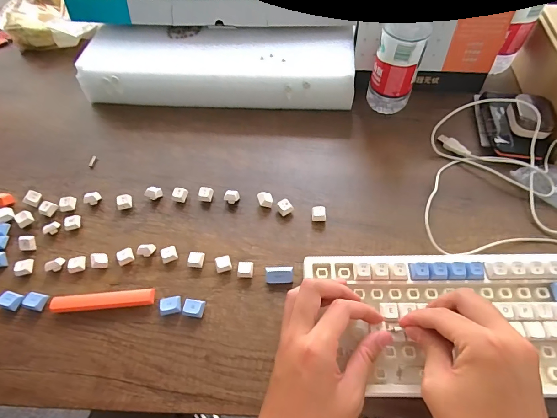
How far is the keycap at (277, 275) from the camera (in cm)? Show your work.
Endpoints: (265, 275), (293, 275)
True size ≈ 3.3 cm
Size in the image = 293 - 265 = 28 px
Focal length ≈ 340 px
Distance from the camera = focal length · true size / size in the image = 340 · 3.3 / 28 = 40.1 cm
